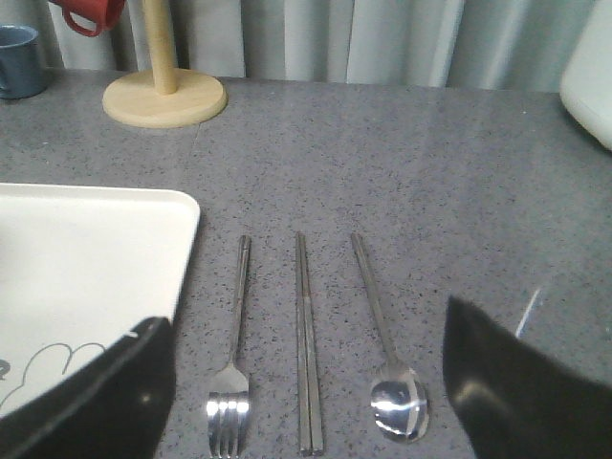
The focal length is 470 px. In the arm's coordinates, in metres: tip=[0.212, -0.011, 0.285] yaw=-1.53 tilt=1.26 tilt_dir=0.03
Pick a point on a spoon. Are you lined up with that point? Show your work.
Spoon: pixel (386, 349)
Where the gripper would land if lowered vertically: below the picture
Error right in the picture ≈ 0.055 m
Error up in the picture ≈ 0.128 m
Picture right, in the arm's axes = (cos(yaw), sin(yaw)) = (cos(-1.53), sin(-1.53)) = (0.041, -0.999)
Picture up, in the arm's axes = (-sin(yaw), cos(yaw)) = (0.999, 0.041)
Move = error right × picture right + error up × picture up = 0.055 × (0.041, -0.999) + 0.128 × (0.999, 0.041) = (0.130, -0.050) m
New position = tip + move = (0.212, -0.011) + (0.130, -0.050) = (0.342, -0.061) m
Length of the move = √(0.130² + (-0.050)²) = 0.139 m
Lined up (within 0.02 m)? 0.139 ≥ 0.02, so no
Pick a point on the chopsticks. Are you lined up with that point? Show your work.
Chopsticks: pixel (304, 343)
Where the gripper would land if lowered vertically: below the picture
Error right in the picture ≈ -0.002 m
Error up in the picture ≈ 0.132 m
Picture right, in the arm's axes = (cos(yaw), sin(yaw)) = (cos(-1.53), sin(-1.53)) = (0.041, -0.999)
Picture up, in the arm's axes = (-sin(yaw), cos(yaw)) = (0.999, 0.041)
Move = error right × picture right + error up × picture up = -0.002 × (0.041, -0.999) + 0.132 × (0.999, 0.041) = (0.132, 0.007) m
New position = tip + move = (0.212, -0.011) + (0.132, 0.007) = (0.344, -0.004) m
Length of the move = √(0.132² + 0.007²) = 0.132 m
Lined up (within 0.02 m)? 0.132 ≥ 0.02, so no
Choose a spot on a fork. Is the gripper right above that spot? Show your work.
Fork: pixel (232, 367)
Where the gripper would land if lowered vertically: below the picture
Error right in the picture ≈ -0.047 m
Error up in the picture ≈ 0.103 m
Picture right, in the arm's axes = (cos(yaw), sin(yaw)) = (cos(-1.53), sin(-1.53)) = (0.041, -0.999)
Picture up, in the arm's axes = (-sin(yaw), cos(yaw)) = (0.999, 0.041)
Move = error right × picture right + error up × picture up = -0.047 × (0.041, -0.999) + 0.103 × (0.999, 0.041) = (0.101, 0.051) m
New position = tip + move = (0.212, -0.011) + (0.101, 0.051) = (0.313, 0.040) m
Length of the move = √(0.101² + 0.051²) = 0.113 m
Lined up (within 0.02 m)? 0.113 ≥ 0.02, so no
